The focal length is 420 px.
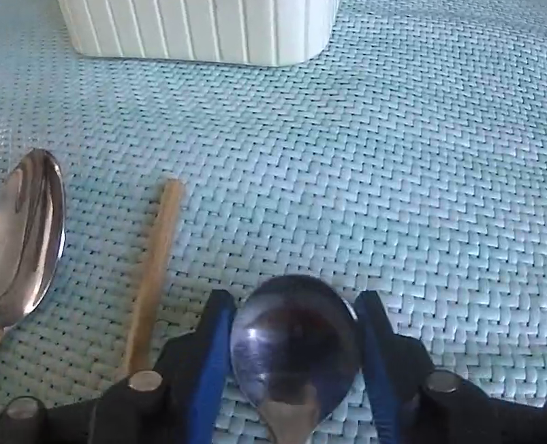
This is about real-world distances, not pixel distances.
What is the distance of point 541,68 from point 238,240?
0.198 meters

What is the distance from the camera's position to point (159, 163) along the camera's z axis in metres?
0.165

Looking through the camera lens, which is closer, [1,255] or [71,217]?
[1,255]

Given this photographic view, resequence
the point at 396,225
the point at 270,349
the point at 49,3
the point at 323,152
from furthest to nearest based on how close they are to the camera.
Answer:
the point at 49,3 → the point at 323,152 → the point at 396,225 → the point at 270,349

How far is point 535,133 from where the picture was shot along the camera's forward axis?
17.0 centimetres

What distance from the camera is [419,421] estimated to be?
73mm

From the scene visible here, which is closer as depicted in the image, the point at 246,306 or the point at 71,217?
the point at 246,306

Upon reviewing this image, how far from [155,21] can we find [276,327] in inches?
6.34

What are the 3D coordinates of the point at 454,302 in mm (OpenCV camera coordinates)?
(59, 27, 127)

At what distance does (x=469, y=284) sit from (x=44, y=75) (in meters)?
0.246

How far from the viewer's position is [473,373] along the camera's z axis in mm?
112

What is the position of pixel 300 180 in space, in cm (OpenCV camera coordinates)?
(1.0, -1.5, 15.7)

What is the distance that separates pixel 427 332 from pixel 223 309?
6.3 centimetres

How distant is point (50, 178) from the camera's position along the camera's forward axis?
0.133 metres

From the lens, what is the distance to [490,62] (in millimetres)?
199

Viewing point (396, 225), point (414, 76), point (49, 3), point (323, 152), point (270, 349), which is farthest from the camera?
point (49, 3)

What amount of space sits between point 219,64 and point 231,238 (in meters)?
0.109

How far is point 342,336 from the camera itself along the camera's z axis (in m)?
0.107

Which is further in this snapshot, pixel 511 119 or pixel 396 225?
pixel 511 119

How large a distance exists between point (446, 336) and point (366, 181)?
0.215 ft

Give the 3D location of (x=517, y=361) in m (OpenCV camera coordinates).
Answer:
(0.076, 0.046, 0.112)

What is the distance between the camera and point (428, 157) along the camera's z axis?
162 mm

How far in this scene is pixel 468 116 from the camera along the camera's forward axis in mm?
178
